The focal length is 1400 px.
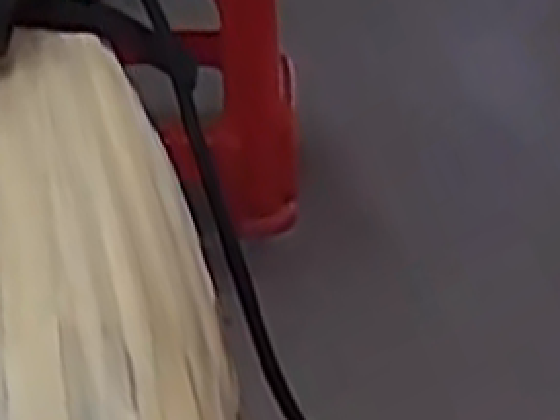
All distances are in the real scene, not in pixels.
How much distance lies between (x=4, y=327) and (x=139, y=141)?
129mm

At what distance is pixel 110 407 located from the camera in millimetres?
328

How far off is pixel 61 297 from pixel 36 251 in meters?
0.02

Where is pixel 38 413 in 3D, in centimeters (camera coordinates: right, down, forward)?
(-5.6, 4.7, 32.1)

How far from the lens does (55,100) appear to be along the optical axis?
0.47 m

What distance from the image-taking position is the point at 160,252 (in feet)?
1.30

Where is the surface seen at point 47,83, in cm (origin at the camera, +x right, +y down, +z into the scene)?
(-8.1, -4.4, 48.3)

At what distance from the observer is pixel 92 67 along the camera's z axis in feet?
1.69

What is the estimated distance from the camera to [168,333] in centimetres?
36.0

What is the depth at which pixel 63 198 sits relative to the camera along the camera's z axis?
411 millimetres

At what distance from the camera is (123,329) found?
13.98 inches

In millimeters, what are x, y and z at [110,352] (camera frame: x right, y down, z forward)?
(-42, 35, 346)

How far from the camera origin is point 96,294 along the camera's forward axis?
14.30 inches

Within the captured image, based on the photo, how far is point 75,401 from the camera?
32.6 centimetres
